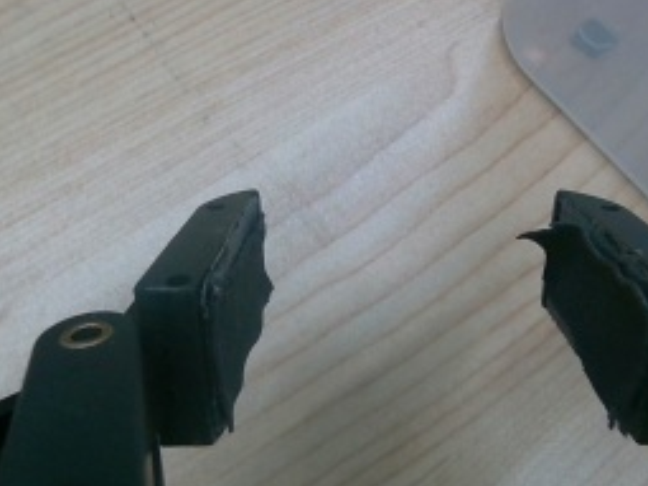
So how far away from us is the surface at (324, 105) in this picture in centimeters?
15.1

Which sits in front relative to the camera, the surface at (209, 349) or the surface at (433, 248)?
surface at (209, 349)

Does the surface at (298, 418) lie beyond 6 centimetres of the camera? Answer yes or no.
Yes

